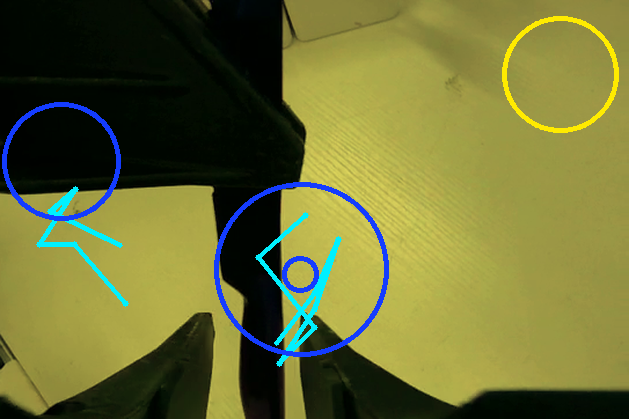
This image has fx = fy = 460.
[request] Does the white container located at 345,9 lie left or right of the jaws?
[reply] right
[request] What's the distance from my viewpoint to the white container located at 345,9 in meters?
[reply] 0.375
